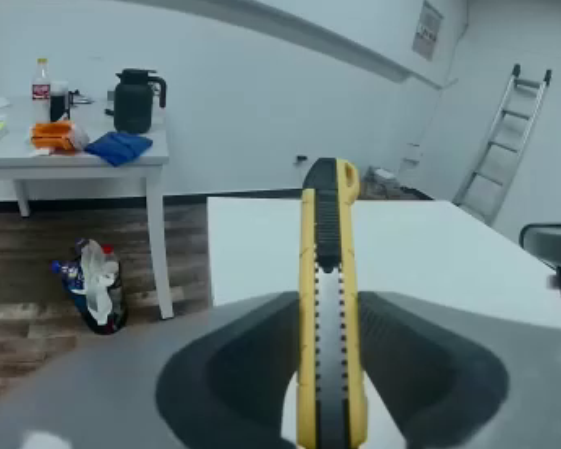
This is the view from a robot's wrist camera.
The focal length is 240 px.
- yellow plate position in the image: no yellow plate in this image
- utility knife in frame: yes
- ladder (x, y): (x=498, y=135)
